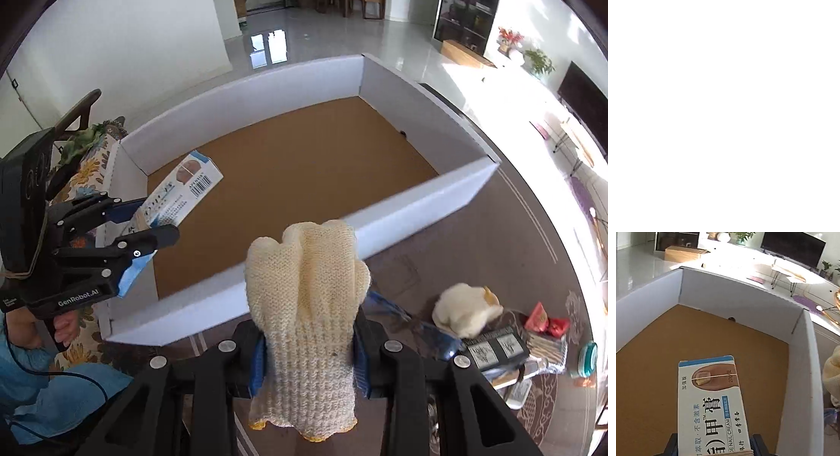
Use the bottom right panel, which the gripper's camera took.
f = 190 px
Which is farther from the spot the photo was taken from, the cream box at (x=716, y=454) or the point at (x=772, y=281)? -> point at (x=772, y=281)
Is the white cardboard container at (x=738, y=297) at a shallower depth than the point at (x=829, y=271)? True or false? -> True
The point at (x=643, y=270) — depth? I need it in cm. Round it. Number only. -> 238
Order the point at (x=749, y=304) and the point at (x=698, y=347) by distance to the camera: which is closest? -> point at (x=698, y=347)
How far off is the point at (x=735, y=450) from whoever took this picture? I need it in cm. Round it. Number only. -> 9
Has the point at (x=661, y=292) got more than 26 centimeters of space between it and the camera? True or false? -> True
